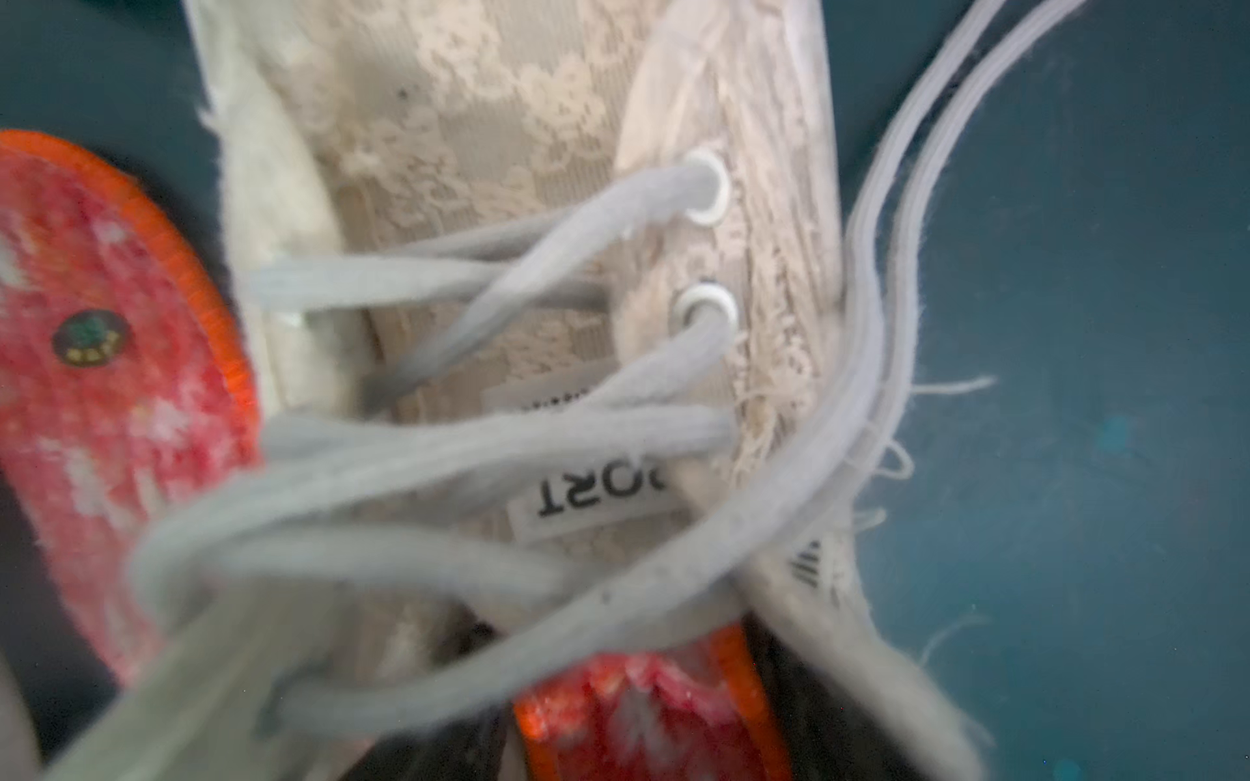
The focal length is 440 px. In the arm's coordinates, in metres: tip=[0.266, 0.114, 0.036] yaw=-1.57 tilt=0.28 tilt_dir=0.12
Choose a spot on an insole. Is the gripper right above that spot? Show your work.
Insole: at (642, 716)
Where the gripper would land: (634, 634)
Gap right in the picture ≈ 0.002 m
Gap up in the picture ≈ -0.003 m
Picture right, in the arm's axes = (cos(yaw), sin(yaw)) = (cos(-1.57), sin(-1.57)) = (0.001, -1.000)
Picture up, in the arm's axes = (-sin(yaw), cos(yaw)) = (1.000, 0.001)
Move = gap right · picture right + gap up · picture up = 0.002 · (0.001, -1.000) + (-0.003) · (1.000, 0.001) = (-0.003, -0.002) m
Target = tip + move = (0.266, 0.114) + (-0.003, -0.002) = (0.263, 0.112) m
Length of the move = √((-0.003)² + (-0.002)²) = 0.004 m
Lined up (within 0.02 m)? 0.004 < 0.02, so yes
